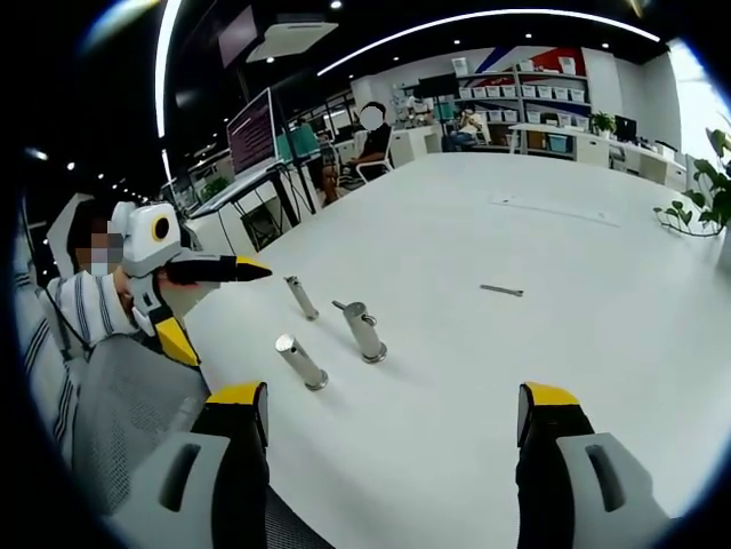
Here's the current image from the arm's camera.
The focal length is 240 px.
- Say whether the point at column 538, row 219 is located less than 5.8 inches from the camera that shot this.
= no
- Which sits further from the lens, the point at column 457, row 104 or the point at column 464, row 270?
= point at column 457, row 104
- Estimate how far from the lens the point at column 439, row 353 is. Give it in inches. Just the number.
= 8.6
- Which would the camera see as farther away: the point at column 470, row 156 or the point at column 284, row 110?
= point at column 284, row 110
